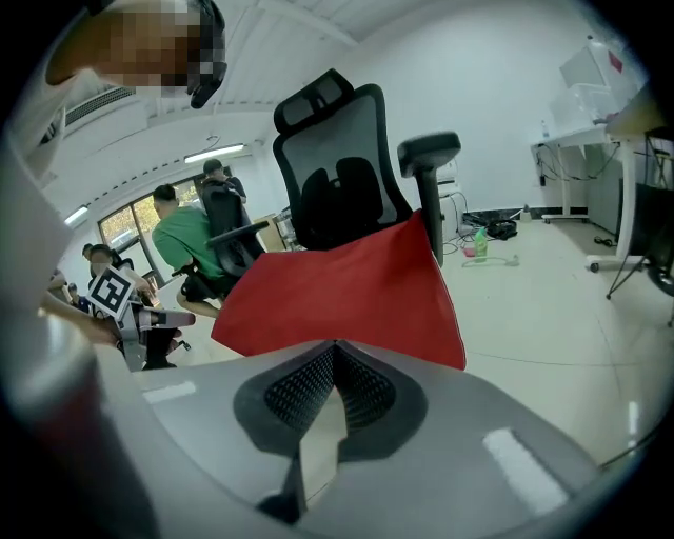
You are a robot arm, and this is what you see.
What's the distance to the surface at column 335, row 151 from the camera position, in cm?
about 51.2 centimeters
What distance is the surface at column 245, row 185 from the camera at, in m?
about 3.117 meters
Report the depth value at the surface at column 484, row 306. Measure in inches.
about 21.9 inches
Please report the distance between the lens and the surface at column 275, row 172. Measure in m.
about 3.167 meters
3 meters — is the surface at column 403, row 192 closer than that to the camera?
yep
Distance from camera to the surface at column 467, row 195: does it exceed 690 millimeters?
yep
